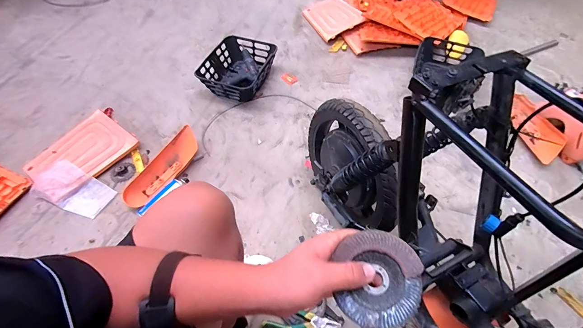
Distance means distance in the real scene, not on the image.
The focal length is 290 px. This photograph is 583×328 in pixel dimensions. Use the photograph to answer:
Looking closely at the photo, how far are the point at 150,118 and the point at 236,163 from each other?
0.47 m

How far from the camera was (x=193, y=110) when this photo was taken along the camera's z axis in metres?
1.29

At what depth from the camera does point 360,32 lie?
1.55 metres

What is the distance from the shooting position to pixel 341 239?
307 mm

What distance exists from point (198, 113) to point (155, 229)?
0.96 metres

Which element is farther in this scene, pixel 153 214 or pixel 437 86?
pixel 153 214

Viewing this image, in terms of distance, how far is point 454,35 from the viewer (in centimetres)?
150.0

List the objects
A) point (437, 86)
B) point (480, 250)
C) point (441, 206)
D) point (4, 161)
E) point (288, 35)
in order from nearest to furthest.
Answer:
point (437, 86) → point (480, 250) → point (441, 206) → point (4, 161) → point (288, 35)

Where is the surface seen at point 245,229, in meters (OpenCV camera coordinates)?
(-0.151, 0.216, 0.949)

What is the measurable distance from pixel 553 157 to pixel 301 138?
94.7cm

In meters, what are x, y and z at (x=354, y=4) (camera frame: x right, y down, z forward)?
(0.395, -1.005, 1.797)

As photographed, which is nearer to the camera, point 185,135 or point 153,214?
point 153,214

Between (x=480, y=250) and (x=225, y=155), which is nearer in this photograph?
(x=480, y=250)

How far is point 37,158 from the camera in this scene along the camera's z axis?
3.472 feet

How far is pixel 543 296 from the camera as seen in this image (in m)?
0.82

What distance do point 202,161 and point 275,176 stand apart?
0.961 feet

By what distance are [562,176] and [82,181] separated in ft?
5.73

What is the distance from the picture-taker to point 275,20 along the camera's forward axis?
1.82 metres

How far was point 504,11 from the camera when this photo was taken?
180.4 cm

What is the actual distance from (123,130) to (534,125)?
1669 mm

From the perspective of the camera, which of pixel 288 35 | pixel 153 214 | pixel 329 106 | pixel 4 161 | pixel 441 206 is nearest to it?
pixel 153 214

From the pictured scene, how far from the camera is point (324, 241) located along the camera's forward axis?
30.3 cm

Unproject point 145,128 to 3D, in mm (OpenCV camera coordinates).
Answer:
(-625, -154, 1236)
